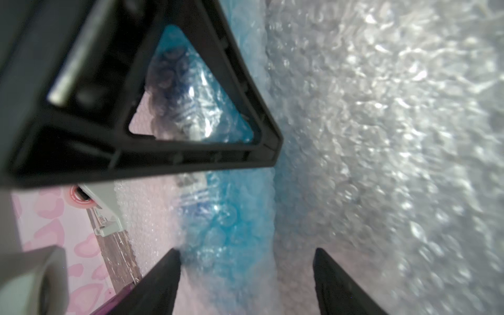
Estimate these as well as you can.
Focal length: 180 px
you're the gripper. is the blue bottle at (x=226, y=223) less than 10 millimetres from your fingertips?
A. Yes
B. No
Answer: B.
